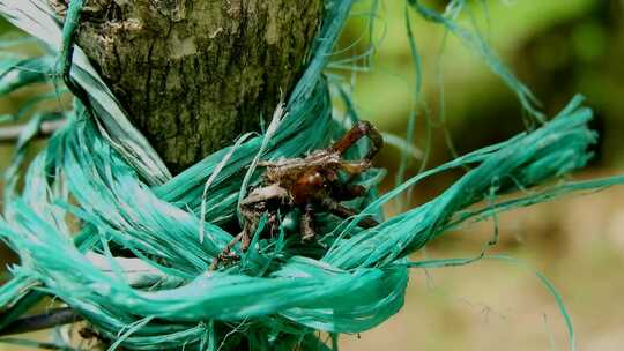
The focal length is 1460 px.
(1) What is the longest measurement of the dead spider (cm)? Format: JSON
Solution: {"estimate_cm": 3.5}
